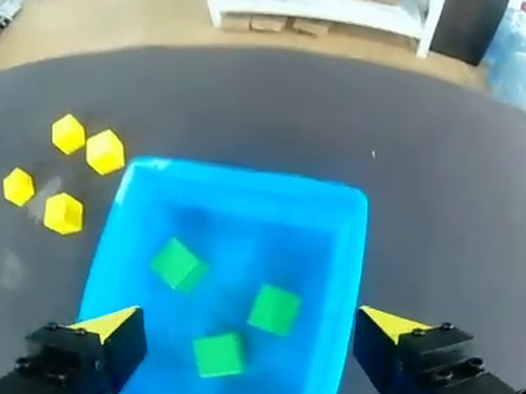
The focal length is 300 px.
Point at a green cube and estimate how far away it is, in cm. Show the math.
Location: (274, 309)
Edge pixels: (254, 302), (294, 318)
Span in the image = sqrt((294 - 254)**2 + (318 - 302)**2) = 43 px
Physical span ~ 3.0 cm
Depth = focal length * physical span / span in the image = 300 * 3.0 / 43 = 20.9 cm
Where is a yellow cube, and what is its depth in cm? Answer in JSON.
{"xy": [63, 216], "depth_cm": 25.2}
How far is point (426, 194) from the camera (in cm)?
25.0
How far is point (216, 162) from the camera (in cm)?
28.3
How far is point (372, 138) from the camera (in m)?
0.274
